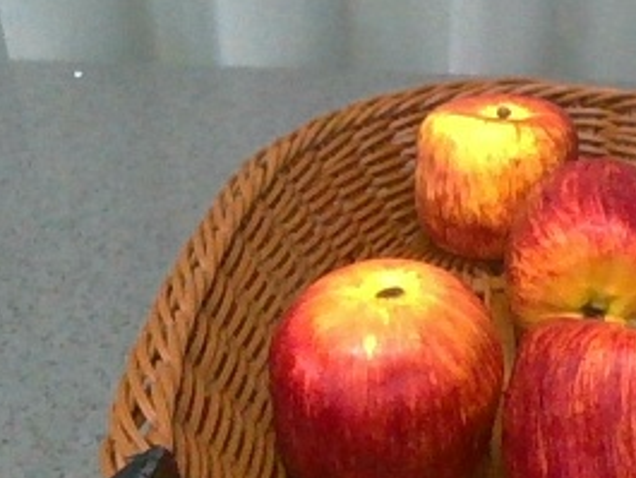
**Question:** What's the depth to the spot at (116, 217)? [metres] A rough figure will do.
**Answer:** 0.49 m

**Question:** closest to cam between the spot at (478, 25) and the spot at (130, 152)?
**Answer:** The spot at (130, 152)

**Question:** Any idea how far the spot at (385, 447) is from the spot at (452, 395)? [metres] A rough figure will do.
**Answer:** 0.02 m

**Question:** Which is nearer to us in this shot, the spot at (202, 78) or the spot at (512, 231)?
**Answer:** The spot at (512, 231)

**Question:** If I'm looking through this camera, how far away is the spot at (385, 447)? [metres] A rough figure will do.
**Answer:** 0.25 m

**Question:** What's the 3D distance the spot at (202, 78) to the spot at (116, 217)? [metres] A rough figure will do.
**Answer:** 0.21 m

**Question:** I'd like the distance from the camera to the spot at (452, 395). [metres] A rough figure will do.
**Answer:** 0.25 m

